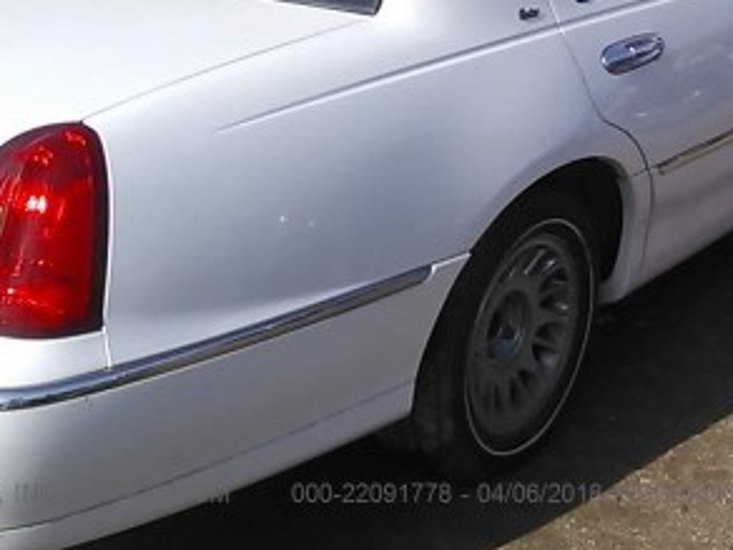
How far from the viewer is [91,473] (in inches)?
86.6

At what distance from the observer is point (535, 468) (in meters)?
3.32

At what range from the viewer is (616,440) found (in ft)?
11.4

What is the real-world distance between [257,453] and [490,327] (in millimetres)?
792

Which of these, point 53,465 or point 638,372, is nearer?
point 53,465

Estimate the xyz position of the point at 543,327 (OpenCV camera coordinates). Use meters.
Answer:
(0.43, 0.13, 3.25)

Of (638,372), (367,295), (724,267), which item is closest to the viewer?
(367,295)

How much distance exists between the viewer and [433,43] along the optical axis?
8.86 feet

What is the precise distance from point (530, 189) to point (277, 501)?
94 centimetres

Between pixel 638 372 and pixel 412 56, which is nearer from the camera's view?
pixel 412 56

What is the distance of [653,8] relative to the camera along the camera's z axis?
130 inches

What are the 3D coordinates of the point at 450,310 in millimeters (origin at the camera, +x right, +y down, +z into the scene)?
(175, 72, 2802)

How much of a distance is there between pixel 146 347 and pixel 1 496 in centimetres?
33

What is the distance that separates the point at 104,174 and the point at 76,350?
0.95 feet

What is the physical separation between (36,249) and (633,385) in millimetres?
2113

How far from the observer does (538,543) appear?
302 centimetres

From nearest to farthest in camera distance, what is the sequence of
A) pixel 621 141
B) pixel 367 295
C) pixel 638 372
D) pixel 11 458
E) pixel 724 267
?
pixel 11 458
pixel 367 295
pixel 621 141
pixel 638 372
pixel 724 267

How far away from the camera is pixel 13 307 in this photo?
213 centimetres

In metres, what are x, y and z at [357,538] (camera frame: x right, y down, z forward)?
(-0.02, 0.59, 3.02)

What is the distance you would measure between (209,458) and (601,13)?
1465 mm

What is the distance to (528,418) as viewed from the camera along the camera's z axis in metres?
3.27

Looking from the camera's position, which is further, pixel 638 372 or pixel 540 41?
pixel 638 372

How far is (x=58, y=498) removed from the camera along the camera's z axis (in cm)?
219
